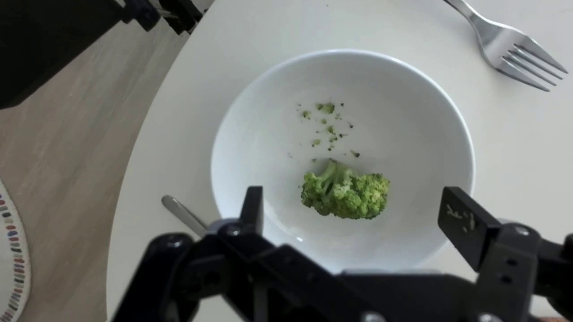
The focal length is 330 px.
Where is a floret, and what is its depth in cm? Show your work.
Pixel: (344, 189)
Edges: (303, 180), (386, 205)
Apparent span = √((386 - 303)² + (205 - 180)²) = 87 px
Physical span ≈ 7.0 cm
Distance from the camera = focal length × physical span / apparent span = 330 × 7.0 / 87 = 26.6 cm
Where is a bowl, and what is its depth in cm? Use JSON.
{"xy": [416, 116], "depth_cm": 23.6}
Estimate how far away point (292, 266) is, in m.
0.089
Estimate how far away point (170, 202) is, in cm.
31.3
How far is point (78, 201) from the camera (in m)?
1.267
